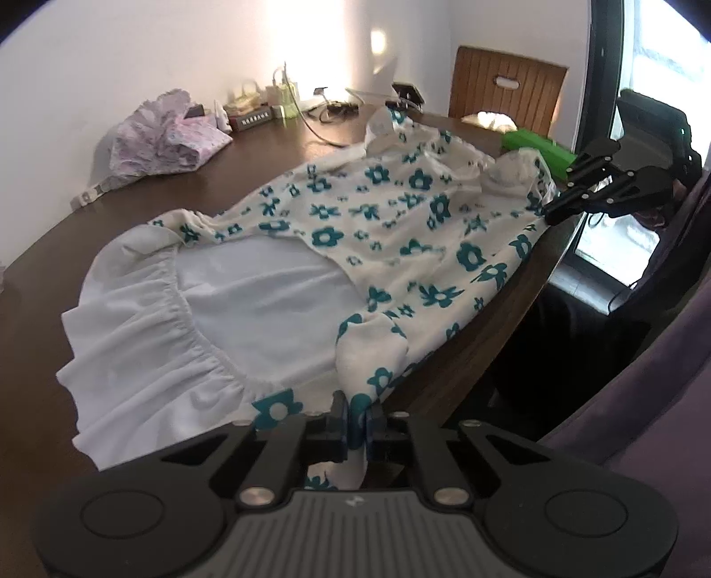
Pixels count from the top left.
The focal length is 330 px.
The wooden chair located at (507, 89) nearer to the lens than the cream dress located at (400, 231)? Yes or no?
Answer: No.
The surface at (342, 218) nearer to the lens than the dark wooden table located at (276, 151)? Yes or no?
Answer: Yes.
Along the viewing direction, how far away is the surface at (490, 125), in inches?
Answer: About 26.9 in.
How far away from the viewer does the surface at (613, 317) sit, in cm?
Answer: About 32.3 cm.
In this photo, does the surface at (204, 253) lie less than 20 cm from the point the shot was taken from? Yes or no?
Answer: No.
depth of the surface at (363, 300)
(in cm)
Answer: About 23.9 cm.
